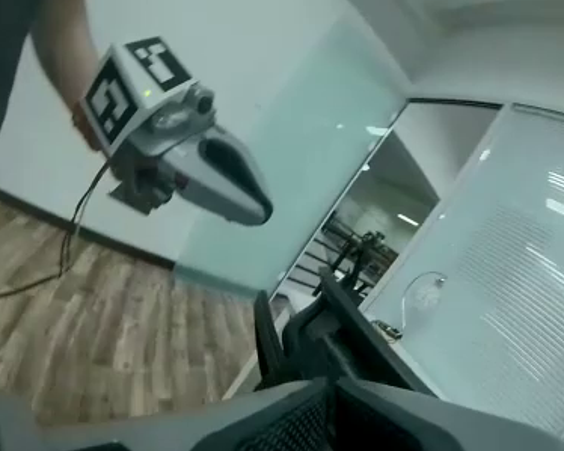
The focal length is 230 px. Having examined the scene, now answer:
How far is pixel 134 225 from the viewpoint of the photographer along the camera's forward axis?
1612 millimetres

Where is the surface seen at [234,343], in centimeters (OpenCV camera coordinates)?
(-36.2, 81.4, 149.0)

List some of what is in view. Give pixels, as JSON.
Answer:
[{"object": "chair", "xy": [327, 326]}]

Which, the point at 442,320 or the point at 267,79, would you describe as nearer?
the point at 442,320

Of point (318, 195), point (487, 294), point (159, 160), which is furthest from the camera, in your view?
point (318, 195)

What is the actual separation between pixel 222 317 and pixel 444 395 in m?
1.551

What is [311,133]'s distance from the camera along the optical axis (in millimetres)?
1744

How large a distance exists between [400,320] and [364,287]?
61.14 inches

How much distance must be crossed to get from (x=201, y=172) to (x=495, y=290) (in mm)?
1112

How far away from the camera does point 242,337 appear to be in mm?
1602

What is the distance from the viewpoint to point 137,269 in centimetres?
158.2

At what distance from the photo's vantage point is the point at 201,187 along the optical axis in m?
0.209

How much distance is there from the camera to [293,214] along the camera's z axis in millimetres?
1944

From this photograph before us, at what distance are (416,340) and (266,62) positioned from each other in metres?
1.948

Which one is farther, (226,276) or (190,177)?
(226,276)

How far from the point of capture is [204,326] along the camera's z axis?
4.857ft

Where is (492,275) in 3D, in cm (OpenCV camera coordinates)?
(90.8, 18.9, 71.5)

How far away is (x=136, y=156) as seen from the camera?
7.12 inches
